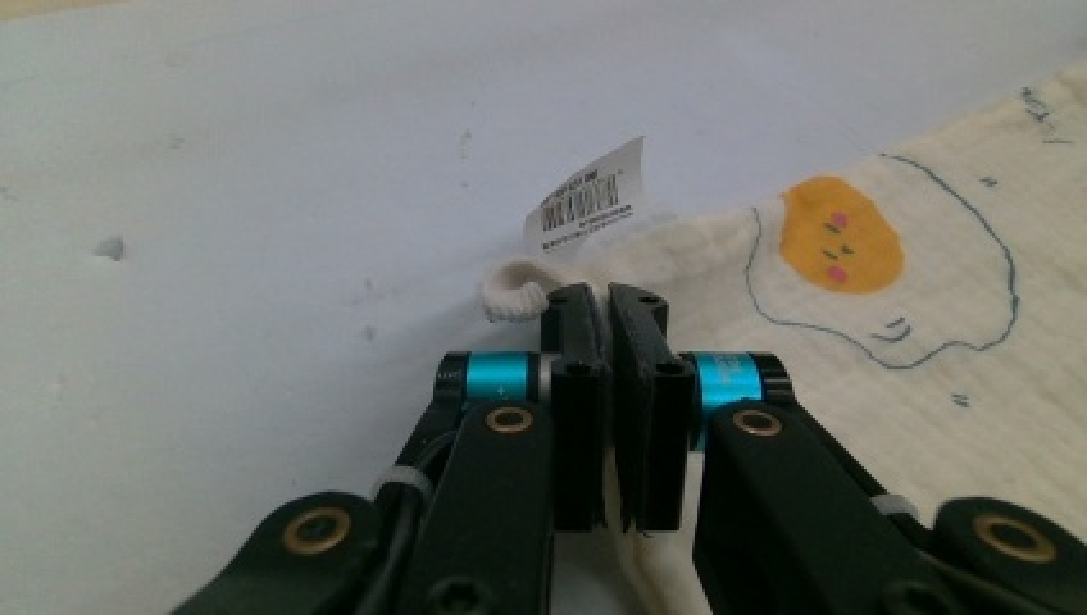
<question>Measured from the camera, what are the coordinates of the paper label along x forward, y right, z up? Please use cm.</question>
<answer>(11.5, 0.9, 2.3)</answer>
